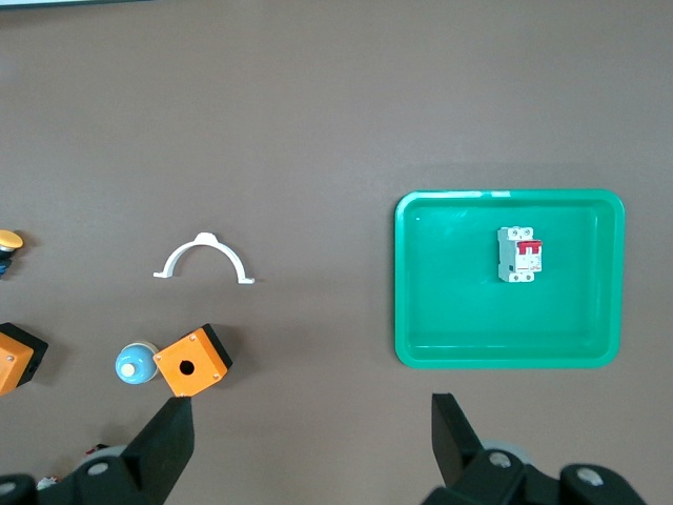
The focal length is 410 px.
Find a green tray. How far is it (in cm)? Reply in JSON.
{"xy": [461, 318], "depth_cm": 62.4}
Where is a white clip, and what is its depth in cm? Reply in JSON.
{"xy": [204, 239], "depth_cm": 61.3}
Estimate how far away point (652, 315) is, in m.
0.62
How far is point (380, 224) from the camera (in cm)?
61.7
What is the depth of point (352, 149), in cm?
61.0
